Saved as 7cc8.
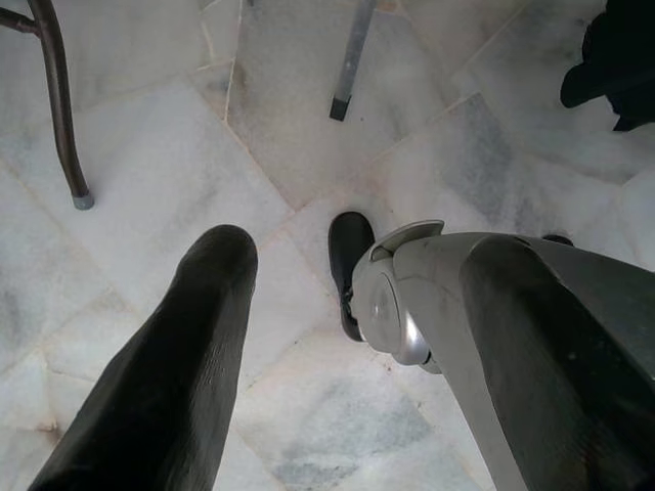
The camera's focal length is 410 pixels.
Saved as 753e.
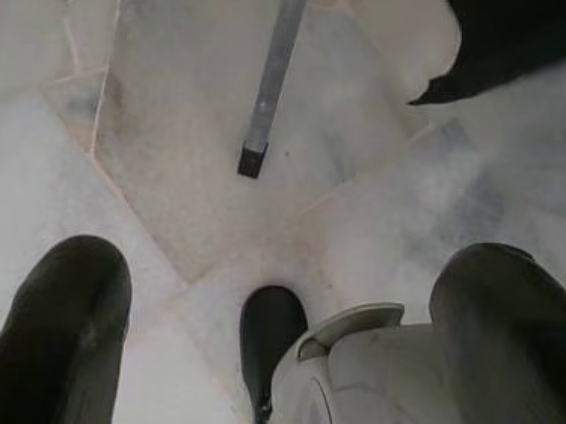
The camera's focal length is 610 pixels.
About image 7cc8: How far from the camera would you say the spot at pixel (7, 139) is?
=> 0.556 m
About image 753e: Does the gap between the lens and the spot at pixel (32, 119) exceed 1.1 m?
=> No
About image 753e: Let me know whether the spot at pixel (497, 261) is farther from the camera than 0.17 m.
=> No
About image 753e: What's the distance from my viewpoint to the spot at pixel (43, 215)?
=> 0.575 m
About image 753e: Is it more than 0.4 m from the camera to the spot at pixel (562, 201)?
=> Yes
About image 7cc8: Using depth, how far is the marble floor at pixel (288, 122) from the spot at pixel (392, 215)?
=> 0.198 m
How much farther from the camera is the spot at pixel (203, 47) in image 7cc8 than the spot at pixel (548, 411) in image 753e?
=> 0.492 m
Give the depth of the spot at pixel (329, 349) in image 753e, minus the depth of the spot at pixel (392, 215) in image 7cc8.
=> -0.307 m
